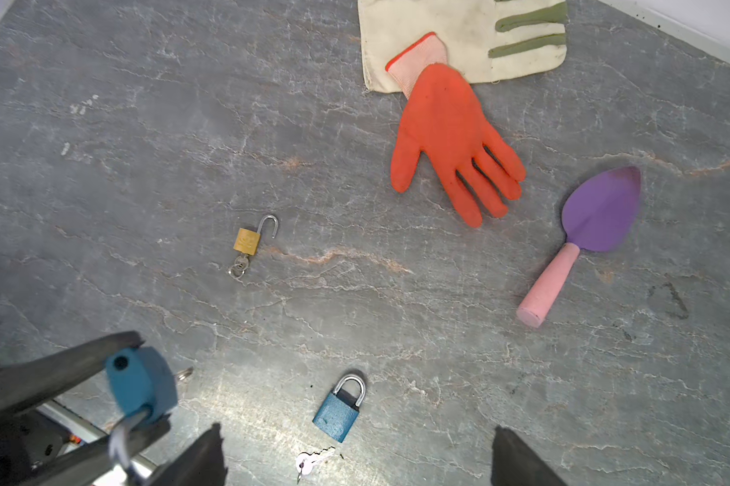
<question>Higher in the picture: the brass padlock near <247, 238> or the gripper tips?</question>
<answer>the brass padlock near <247, 238></answer>
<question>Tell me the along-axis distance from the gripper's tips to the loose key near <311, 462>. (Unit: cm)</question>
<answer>about 16.3 cm</answer>
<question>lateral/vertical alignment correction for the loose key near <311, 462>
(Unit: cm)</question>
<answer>4.6 cm to the left, 25.3 cm down</answer>
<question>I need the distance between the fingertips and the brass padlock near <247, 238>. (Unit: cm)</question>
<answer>about 31.4 cm</answer>
